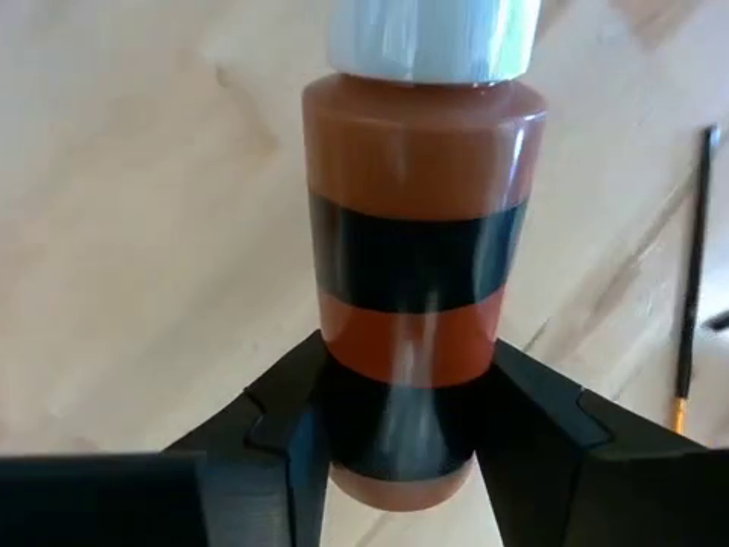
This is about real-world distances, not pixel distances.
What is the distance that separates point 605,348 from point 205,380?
0.175 metres

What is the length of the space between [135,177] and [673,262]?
234 mm

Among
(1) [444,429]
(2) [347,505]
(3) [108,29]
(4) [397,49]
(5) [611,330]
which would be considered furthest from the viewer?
(5) [611,330]

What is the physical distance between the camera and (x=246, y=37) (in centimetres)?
16.7

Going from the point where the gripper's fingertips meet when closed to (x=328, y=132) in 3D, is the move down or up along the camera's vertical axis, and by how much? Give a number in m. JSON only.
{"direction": "up", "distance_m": 0.036}

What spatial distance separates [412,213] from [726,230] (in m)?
0.244

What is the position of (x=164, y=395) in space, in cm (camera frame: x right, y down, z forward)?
(-7.1, 4.3, 17.4)

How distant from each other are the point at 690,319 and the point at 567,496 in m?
0.219

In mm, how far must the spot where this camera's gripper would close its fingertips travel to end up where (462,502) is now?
137

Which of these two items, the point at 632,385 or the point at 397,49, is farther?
the point at 632,385

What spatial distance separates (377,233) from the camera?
0.223ft

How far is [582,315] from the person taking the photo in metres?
0.221

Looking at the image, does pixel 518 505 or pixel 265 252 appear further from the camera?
pixel 265 252

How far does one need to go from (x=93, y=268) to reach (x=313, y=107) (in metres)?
0.128

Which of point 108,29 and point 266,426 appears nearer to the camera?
point 266,426

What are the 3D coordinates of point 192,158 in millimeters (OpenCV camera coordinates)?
(-59, -39, 167)

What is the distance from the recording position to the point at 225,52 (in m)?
0.166

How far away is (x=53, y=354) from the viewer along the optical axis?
0.531ft

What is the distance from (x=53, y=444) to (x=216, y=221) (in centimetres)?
9.3

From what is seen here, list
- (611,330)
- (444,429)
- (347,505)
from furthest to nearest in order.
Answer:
(611,330) > (347,505) > (444,429)

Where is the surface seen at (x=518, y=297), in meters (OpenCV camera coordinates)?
(0.065, 0.010, 0.210)

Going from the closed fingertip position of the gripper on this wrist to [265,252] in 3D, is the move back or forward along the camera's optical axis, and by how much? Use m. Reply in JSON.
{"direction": "forward", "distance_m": 0.068}

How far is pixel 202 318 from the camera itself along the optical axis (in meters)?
0.174

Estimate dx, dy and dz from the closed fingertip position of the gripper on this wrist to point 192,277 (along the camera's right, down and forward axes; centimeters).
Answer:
(-7.0, -1.6, 6.2)

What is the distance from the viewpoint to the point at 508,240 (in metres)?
0.073

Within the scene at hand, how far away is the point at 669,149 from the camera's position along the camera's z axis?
0.223 meters

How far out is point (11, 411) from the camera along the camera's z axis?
0.160 m
